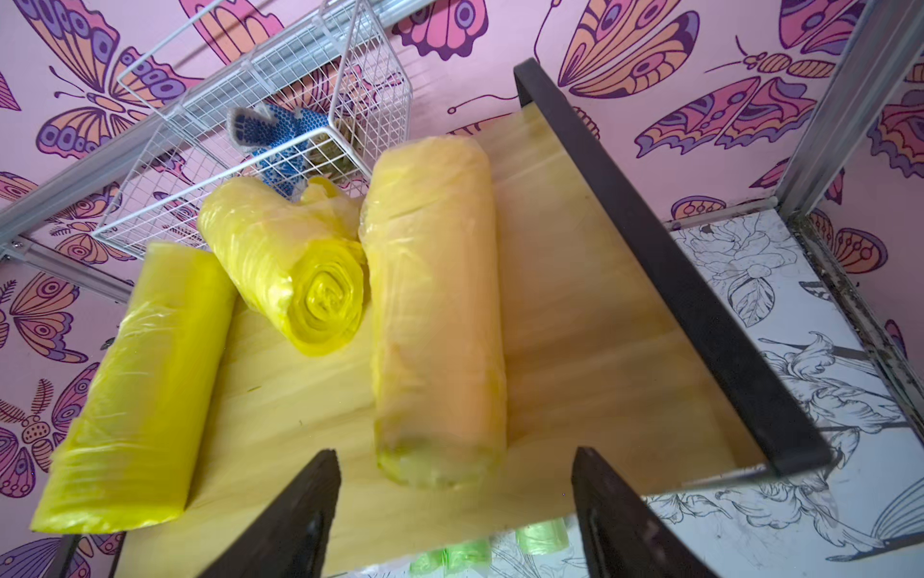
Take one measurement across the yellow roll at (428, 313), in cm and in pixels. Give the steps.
Physical size ≈ 5.0 cm
Endpoints: (374, 317), (500, 308)
Size in the image = √((500 - 374)² + (317 - 308)²) = 126 px
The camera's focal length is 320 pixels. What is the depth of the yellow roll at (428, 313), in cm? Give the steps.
Distance = focal length · physical size / size in the image = 320 · 5.0 / 126 = 12.7 cm
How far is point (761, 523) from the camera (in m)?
0.319
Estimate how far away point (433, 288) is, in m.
0.124
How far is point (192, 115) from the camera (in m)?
0.346
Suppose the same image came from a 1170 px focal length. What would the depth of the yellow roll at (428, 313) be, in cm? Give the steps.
Distance = focal length · physical size / size in the image = 1170 · 5.0 / 126 = 46.4 cm
